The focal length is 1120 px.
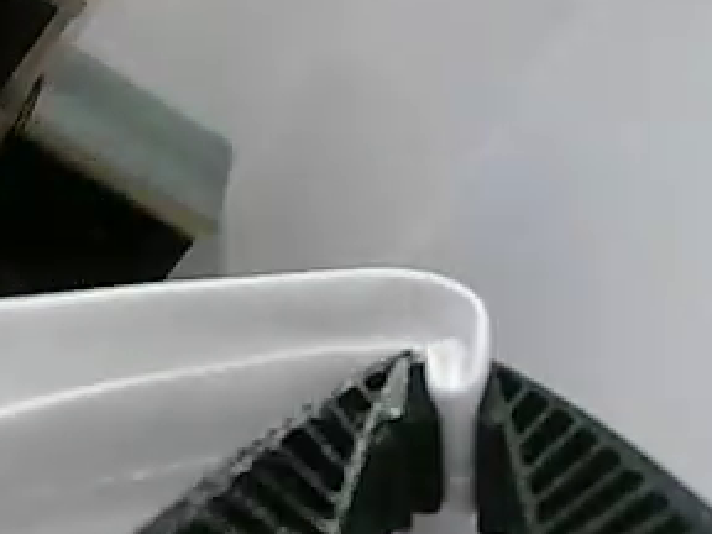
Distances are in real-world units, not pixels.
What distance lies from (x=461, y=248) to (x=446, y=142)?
0.146 m

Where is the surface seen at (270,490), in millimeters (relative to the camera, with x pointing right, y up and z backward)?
(-7, -20, -105)

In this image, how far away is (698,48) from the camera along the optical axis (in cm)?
76.2

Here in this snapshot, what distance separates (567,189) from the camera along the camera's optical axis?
0.810 meters

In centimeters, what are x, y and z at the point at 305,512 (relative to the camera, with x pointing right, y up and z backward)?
(-0.4, -2.2, -10.2)

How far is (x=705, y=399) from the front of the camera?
0.603 metres

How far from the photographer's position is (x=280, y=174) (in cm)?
128.3

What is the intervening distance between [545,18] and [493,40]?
7.1 centimetres

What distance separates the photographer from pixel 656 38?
80.9 cm

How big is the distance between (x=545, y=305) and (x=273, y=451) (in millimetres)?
673

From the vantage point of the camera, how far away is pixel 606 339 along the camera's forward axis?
697 mm

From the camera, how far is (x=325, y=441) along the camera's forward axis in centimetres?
11.3

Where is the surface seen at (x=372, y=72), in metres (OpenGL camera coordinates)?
(0.016, 0.211, -1.218)

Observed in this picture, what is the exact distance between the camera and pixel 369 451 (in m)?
0.112

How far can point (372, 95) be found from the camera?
1.188 m
